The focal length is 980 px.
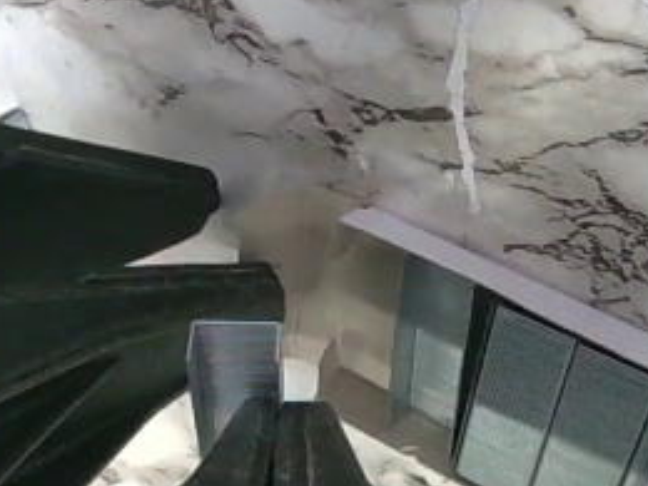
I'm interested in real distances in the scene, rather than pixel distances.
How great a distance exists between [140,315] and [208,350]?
0.011 m

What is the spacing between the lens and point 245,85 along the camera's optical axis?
16.2 centimetres

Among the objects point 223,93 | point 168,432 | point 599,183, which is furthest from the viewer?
point 168,432

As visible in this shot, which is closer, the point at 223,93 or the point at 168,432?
the point at 223,93

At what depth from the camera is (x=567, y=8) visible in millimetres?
126

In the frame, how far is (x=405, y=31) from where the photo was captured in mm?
141

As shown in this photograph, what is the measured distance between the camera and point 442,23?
0.136m

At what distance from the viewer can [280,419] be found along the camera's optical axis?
13.0cm

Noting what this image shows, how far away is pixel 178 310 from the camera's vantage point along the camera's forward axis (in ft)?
0.458

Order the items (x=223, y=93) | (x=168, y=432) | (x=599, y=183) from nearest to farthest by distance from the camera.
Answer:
(x=599, y=183) → (x=223, y=93) → (x=168, y=432)

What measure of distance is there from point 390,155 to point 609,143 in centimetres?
3.5

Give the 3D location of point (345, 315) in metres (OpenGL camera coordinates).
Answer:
(0.004, -0.013, -0.169)

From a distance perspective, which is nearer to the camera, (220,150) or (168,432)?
(220,150)

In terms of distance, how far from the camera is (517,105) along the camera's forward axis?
0.445ft

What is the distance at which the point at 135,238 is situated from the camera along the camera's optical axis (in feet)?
0.546

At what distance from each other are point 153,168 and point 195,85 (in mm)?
18

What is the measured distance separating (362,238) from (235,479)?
0.063 meters

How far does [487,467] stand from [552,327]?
32 mm

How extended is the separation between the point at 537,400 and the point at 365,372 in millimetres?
36

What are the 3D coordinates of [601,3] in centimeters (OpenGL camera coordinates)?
(3.4, 3.0, -12.3)

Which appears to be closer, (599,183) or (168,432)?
(599,183)

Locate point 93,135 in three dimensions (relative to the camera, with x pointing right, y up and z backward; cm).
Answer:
(-4.4, 2.0, -19.0)

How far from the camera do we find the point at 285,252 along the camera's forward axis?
170mm
